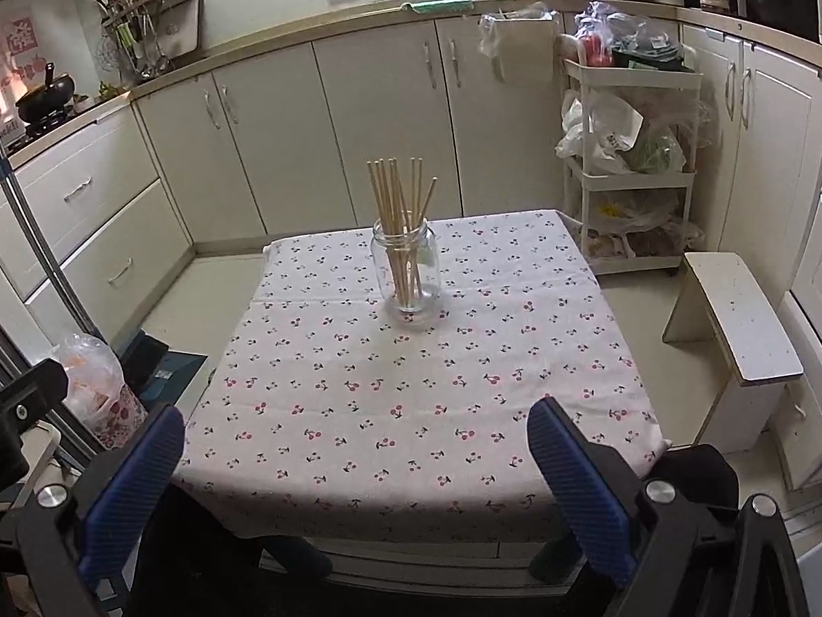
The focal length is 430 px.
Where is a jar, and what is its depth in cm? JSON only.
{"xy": [405, 260], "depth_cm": 52.2}
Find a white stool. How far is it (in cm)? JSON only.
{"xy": [707, 303], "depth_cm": 63.8}
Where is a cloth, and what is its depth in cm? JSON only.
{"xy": [344, 418], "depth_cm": 44.4}
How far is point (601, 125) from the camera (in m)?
0.86
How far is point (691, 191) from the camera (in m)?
0.89
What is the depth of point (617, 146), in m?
0.85
